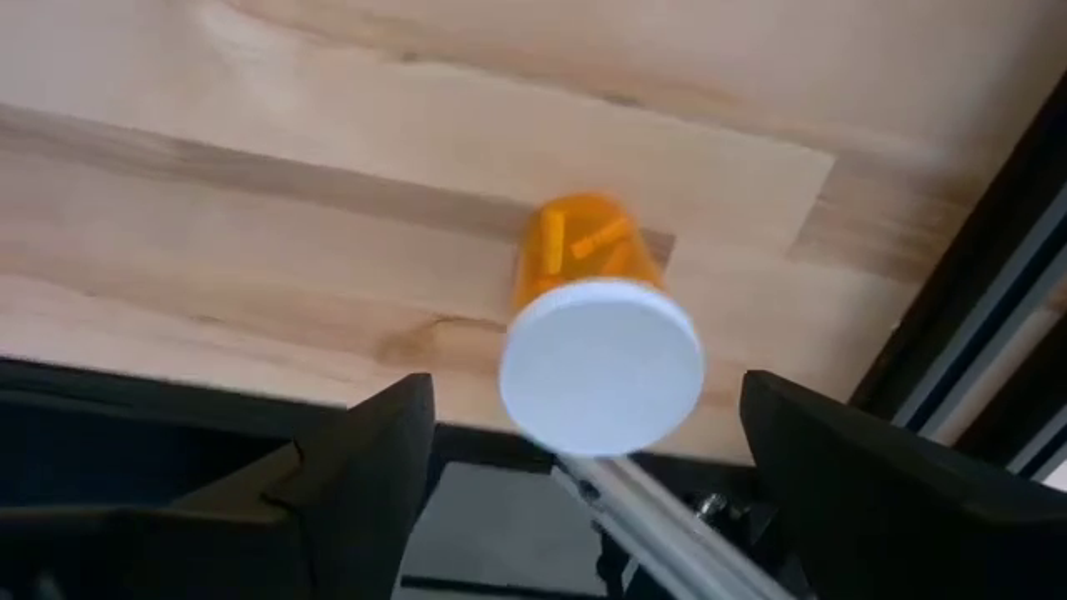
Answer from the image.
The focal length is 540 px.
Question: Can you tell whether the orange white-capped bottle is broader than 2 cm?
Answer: Yes

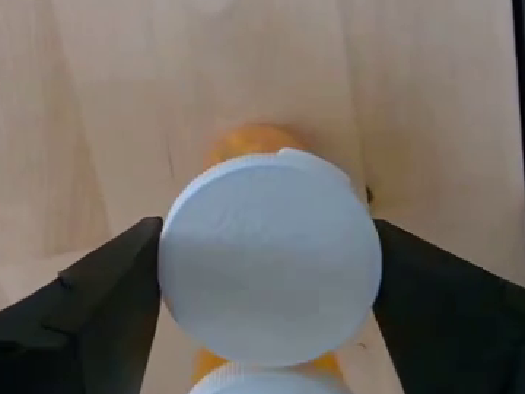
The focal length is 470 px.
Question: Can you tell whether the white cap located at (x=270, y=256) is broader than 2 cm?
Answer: Yes

